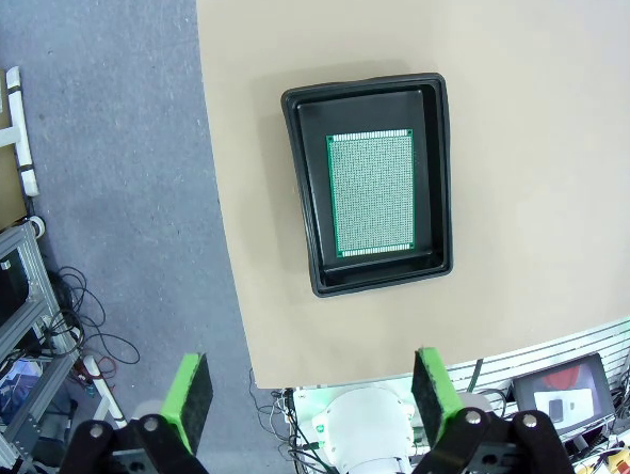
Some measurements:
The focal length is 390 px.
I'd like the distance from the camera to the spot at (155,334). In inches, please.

It's roughly 56.3 inches from the lens.

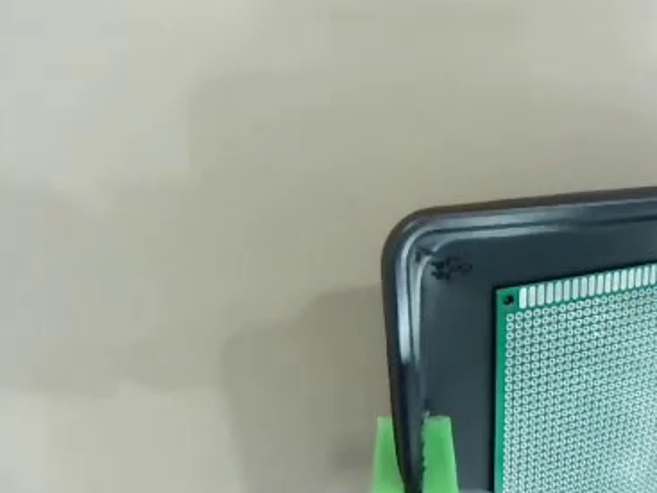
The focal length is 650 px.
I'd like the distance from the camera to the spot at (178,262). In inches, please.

It's roughly 6.5 inches from the lens.

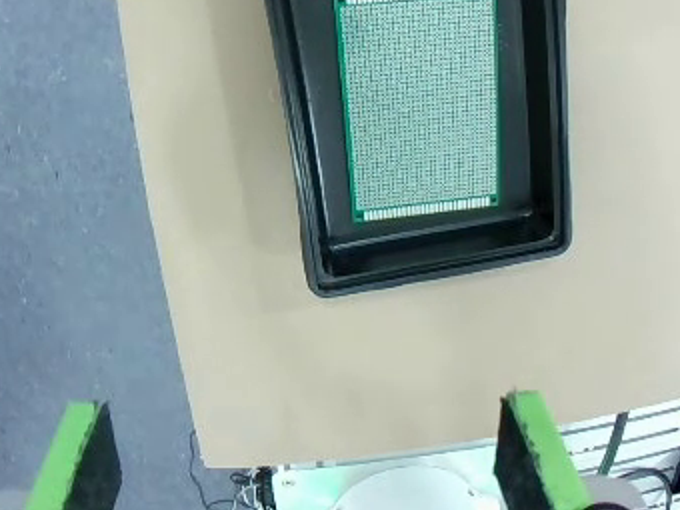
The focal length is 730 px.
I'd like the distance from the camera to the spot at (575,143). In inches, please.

It's roughly 14.7 inches from the lens.

